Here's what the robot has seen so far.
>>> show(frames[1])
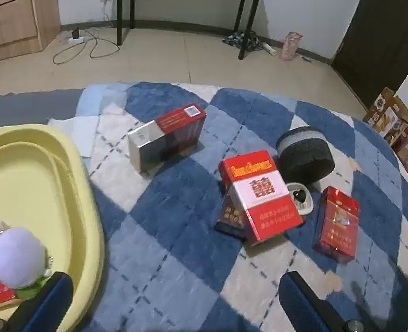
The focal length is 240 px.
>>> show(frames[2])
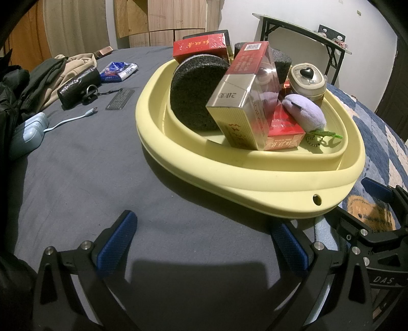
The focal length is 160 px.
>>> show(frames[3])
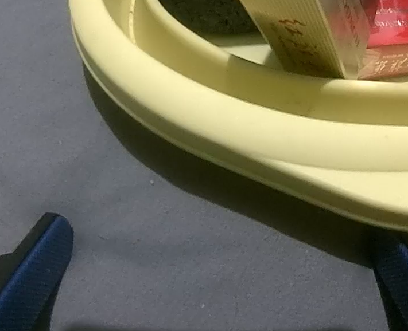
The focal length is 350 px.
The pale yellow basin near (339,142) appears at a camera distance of 3.2 in.
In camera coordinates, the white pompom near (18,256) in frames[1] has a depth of 6.3 in.
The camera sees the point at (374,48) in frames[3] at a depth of 4.6 in.
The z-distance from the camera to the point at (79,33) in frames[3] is 4.1 in.
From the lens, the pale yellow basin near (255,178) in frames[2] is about 3.2 in away.
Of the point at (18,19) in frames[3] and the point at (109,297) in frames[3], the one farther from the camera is the point at (18,19) in frames[3].
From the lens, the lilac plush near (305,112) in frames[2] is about 4.8 in away.
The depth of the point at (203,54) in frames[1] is 63.9 in.
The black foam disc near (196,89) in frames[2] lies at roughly 4.5 in from the camera.
